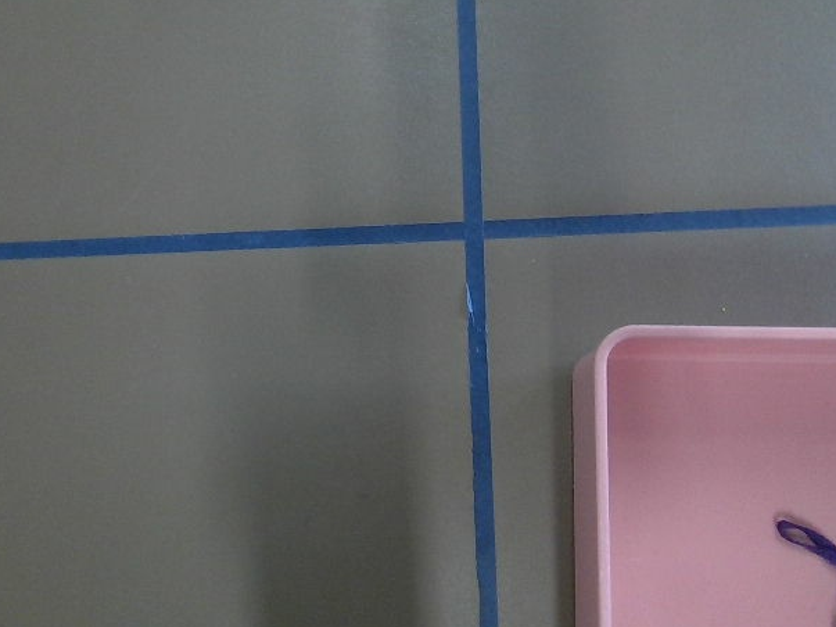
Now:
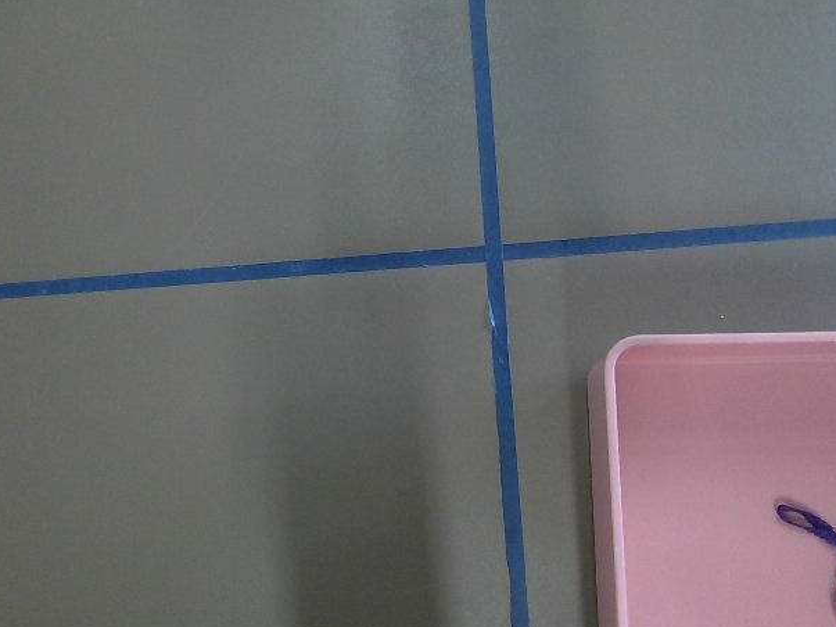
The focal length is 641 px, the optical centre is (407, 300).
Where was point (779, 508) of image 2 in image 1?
[780, 524]
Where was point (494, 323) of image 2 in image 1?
[471, 309]
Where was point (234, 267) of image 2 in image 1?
[183, 236]
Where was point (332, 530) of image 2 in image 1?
[282, 534]
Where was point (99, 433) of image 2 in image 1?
[24, 418]
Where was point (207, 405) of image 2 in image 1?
[147, 391]
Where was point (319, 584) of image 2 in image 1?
[266, 594]
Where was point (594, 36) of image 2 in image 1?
out of view
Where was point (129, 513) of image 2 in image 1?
[55, 509]
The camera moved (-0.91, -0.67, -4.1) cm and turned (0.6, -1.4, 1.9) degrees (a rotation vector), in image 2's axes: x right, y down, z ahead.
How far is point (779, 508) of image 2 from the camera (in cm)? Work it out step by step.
Match in image 1: (780, 524)
Lens distortion: small
Without the rotation = (780, 524) rotated by (-0.6, 1.4, -1.9) degrees = (810, 522)
Parallax in x = 810 - 779 = 31 px
Pixels from centre = 810 - 407 = 403 px
Depth = (focal length * move right - pixels from centre * move ahead) / parallax = (641 * (-0.91) - 403 * (-4.1)) / 31 = (-583.31 - (-1652.3)) / 31 = 1068.99 / 31 = 34.5 cm
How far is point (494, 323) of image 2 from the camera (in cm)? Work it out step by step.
Match in image 1: (471, 309)
Lens distortion: small
Without the rotation = (471, 309) rotated by (-0.6, 1.4, -1.9) degrees = (487, 313)
Parallax in y = 313 - 323 = -10 px
Pixels from centre = 313 - 300 = 13 px
Depth = (focal length * move down - pixels from centre * move ahead) / parallax = (641 * (-0.67) - 13 * (-4.1)) / (-10) = (-429.47 - (-53.3)) / (-10) = -376.17 / (-10) = 37.6 cm
